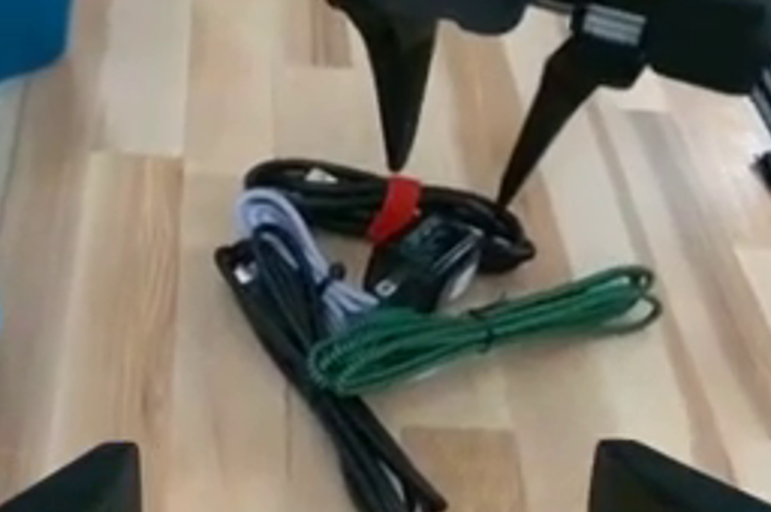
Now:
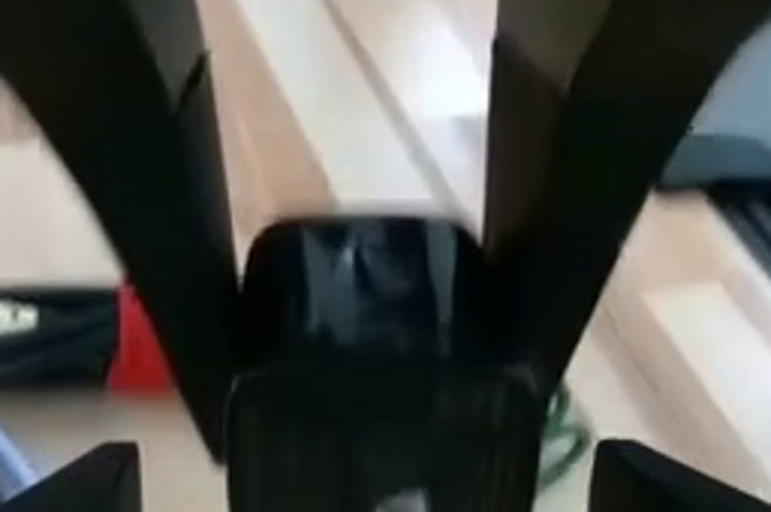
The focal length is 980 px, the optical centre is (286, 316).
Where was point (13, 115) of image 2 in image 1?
[330, 52]
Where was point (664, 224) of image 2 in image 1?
[769, 210]
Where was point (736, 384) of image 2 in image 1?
out of view
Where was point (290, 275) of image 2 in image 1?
moved
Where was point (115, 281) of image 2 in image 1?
[377, 159]
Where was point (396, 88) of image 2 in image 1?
hidden
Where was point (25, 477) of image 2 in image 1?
[310, 243]
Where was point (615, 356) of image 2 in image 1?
[702, 277]
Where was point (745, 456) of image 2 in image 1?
out of view
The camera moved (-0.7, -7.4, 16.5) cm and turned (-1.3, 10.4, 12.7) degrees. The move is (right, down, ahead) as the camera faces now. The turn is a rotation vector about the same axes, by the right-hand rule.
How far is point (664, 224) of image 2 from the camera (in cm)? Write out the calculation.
Match in image 1: (769, 210)
Lens distortion: small
With the camera's turn undone = (769, 210) rotated by (1.3, -10.4, -12.7) degrees = (532, 117)
Parallax in x = 532 - 664 = -132 px
Pixels from centre = 532 - 286 = 246 px
Depth = (focal length * move right - pixels from centre * move ahead) / parallax = (980 * (-0.7) - 246 * 16.5) / (-132) = (-686 - 4059) / (-132) = -4745 / (-132) = 35.9 cm
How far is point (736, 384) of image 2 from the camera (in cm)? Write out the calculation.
Match in image 1: out of view, so can't triangulate
Depth by eye ~ 31.4 cm
